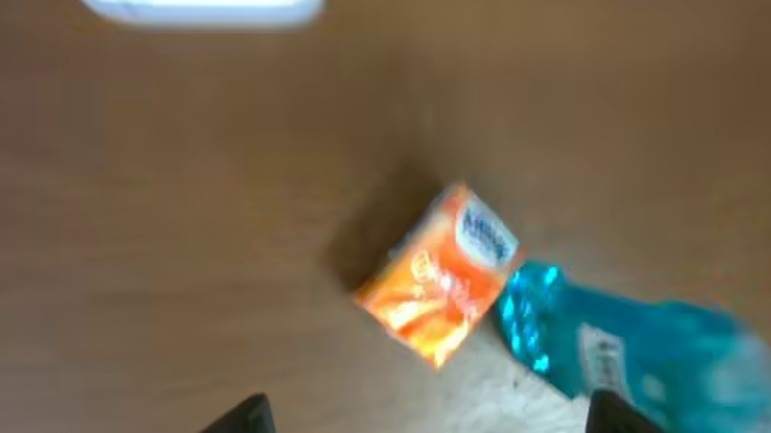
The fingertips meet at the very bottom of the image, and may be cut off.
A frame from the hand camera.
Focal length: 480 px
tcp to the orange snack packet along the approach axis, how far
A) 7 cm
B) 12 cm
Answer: B
